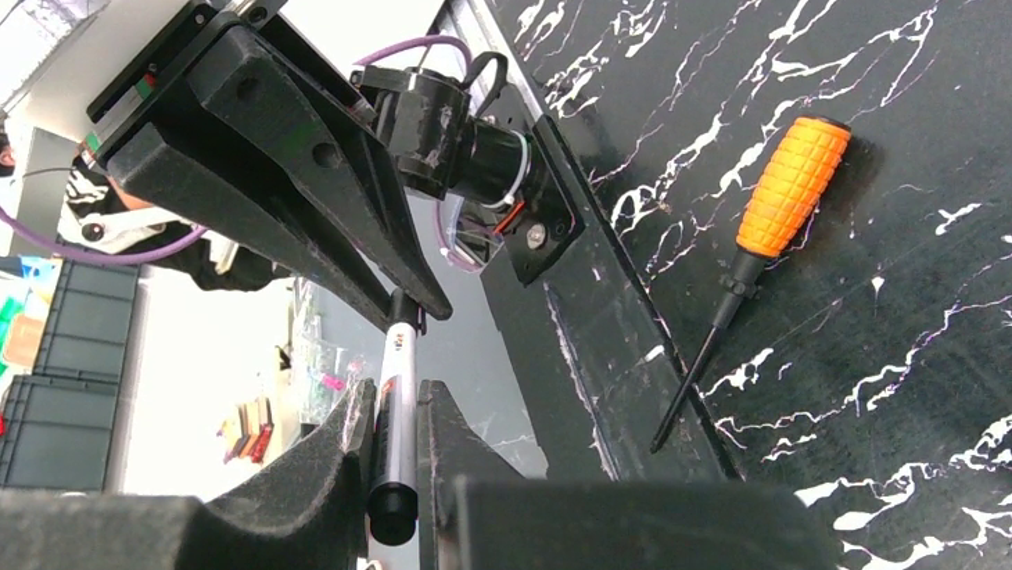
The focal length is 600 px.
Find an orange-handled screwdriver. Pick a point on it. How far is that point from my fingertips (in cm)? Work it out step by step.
Where the fingertips would meet: pixel (398, 390), depth: about 14.9 cm
Orange-handled screwdriver: pixel (799, 171), depth: about 26.5 cm
Ahead = object depth - fingertip depth = 26.5 - 14.9 = 11.6 cm
Right of the fingertips: about 17.2 cm
Down from the fingertips: about -8.3 cm
Straight-line distance = sqrt(ahead^2 + right^2 + down^2) = sqrt(11.6^2 + 17.2^2 + (-8.3)^2) = 22.3 cm
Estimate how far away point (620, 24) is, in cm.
42.4
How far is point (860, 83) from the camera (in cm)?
27.2
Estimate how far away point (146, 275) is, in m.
2.573
